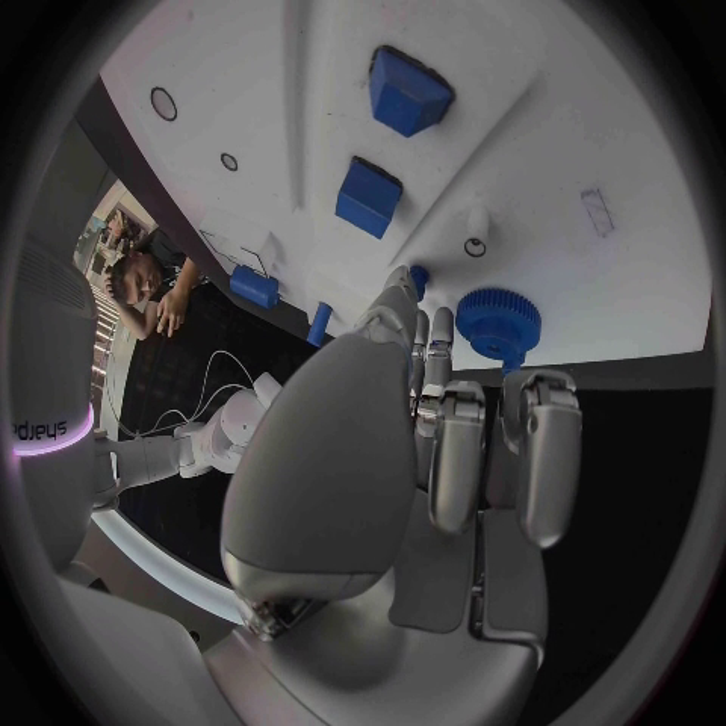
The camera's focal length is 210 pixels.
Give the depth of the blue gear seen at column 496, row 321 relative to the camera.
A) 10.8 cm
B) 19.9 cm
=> A) 10.8 cm
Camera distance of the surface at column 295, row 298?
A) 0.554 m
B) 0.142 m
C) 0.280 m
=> C) 0.280 m
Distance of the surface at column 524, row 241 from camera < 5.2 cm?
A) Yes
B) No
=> B) No
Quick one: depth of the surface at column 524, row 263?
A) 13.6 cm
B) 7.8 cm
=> B) 7.8 cm
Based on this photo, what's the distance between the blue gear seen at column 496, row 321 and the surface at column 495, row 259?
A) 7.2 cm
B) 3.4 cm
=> B) 3.4 cm
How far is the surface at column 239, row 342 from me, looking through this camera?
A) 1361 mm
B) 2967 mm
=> A) 1361 mm
